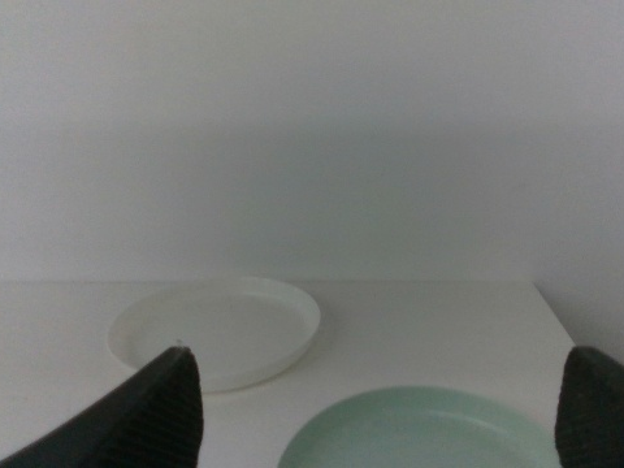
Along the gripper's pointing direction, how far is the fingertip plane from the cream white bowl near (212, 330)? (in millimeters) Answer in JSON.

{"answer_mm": 375}

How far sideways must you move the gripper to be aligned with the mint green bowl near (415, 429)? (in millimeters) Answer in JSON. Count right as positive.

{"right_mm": 39}

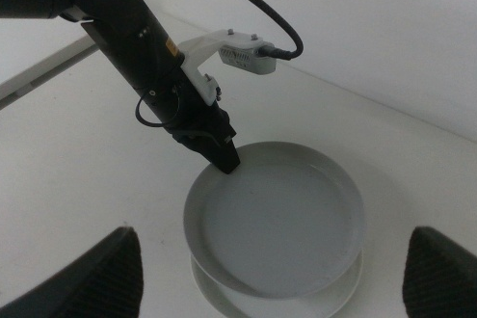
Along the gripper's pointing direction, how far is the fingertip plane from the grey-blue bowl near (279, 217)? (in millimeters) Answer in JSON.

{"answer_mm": 349}

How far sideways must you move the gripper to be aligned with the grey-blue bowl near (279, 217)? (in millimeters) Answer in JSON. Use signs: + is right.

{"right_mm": 26}

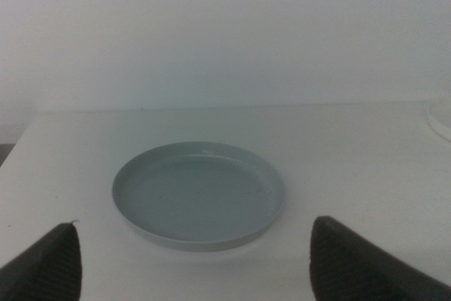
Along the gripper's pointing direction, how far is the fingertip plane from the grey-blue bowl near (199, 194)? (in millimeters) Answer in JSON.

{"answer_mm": 273}

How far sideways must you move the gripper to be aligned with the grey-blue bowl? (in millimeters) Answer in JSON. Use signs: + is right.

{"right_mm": 14}

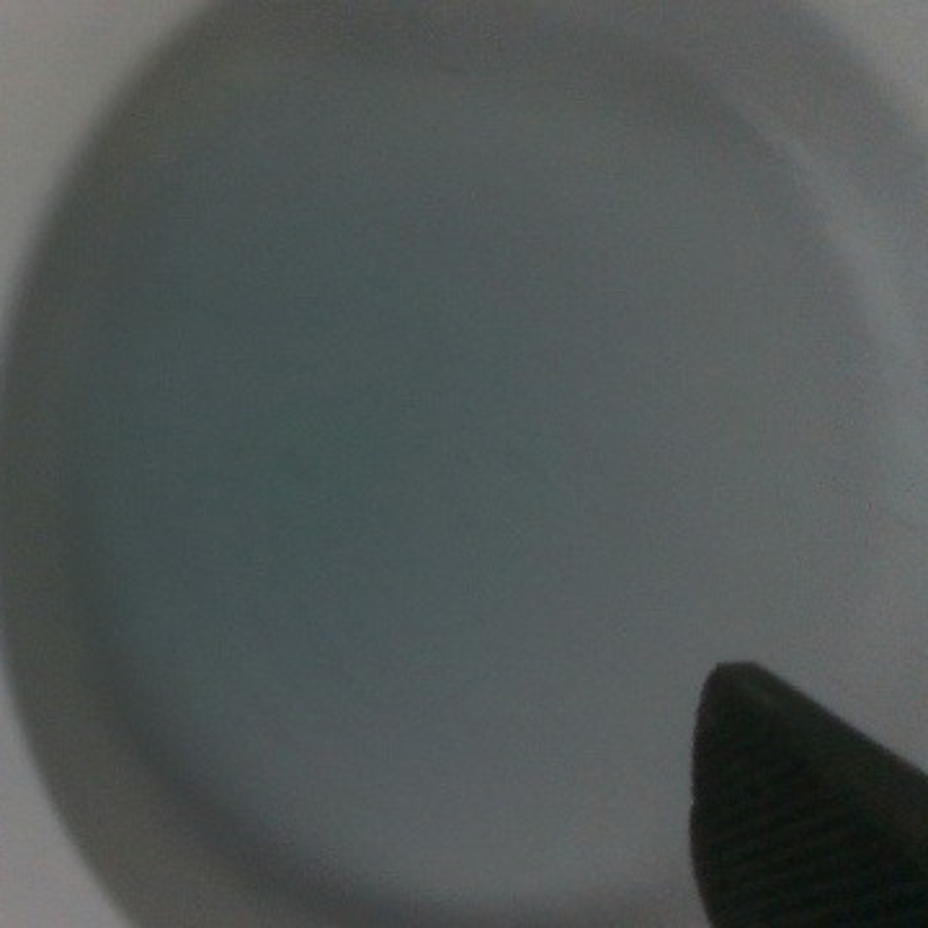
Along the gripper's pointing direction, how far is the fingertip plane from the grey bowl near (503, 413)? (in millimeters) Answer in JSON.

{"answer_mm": 101}

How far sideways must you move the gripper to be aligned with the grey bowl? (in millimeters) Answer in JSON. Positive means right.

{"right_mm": 34}

